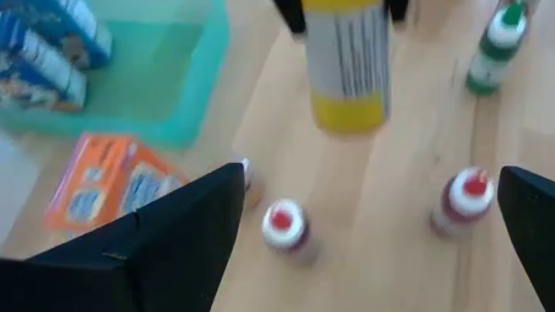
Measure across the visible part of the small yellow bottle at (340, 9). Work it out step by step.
Real size ≈ 2.6 cm
Edge pixels: (305, 11), (384, 8)
Size in the image = √((384 − 305)² + (11 − 8)²) = 79 px
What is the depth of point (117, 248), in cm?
6.1
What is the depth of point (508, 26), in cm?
33.9
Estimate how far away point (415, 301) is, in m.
0.331
